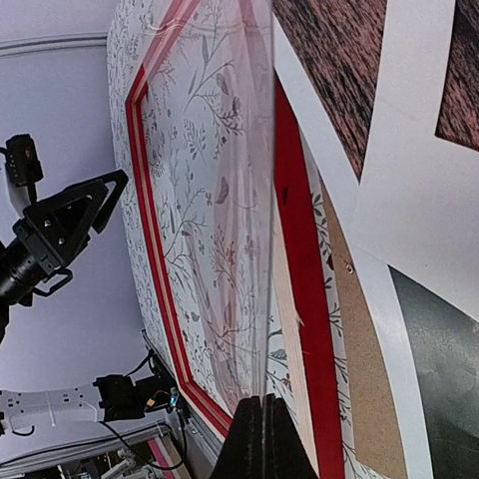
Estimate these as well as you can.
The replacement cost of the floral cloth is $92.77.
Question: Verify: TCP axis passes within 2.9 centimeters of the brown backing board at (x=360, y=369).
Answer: No.

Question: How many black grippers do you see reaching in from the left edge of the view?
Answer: There is one black gripper reaching in from the left edge.

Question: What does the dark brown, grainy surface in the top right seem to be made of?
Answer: Wood

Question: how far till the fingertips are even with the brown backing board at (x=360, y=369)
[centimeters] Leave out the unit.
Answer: 4.5

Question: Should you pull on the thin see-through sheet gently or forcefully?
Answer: Gently

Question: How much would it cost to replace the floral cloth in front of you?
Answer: Replacing the floral cloth would cost $92.77.

